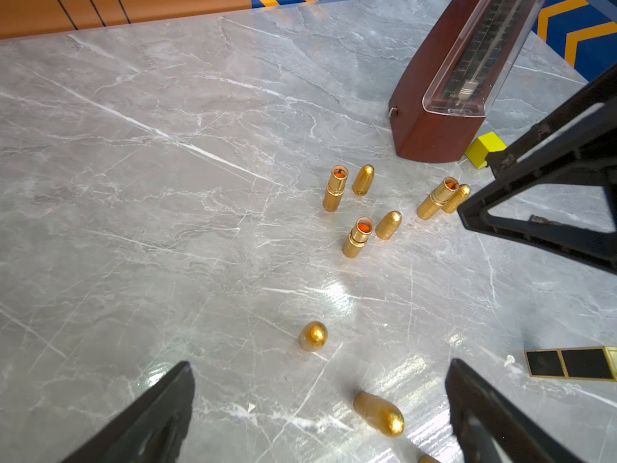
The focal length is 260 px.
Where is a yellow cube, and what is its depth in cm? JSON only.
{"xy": [488, 143], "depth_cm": 33.6}
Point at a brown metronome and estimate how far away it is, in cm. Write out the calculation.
Location: (459, 66)
Opposite edges: (417, 50), (498, 92)
Size in pixels = √((498 − 417)² + (92 − 50)²) = 91 px
Actual size ≈ 10.1 cm
Distance = focal length × actual size / size in pixels = 260 × 10.1 / 91 = 28.9 cm
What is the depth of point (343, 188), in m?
0.264
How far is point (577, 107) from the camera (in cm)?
14.7
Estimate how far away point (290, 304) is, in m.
0.252
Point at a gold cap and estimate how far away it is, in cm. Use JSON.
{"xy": [390, 222], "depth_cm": 26.9}
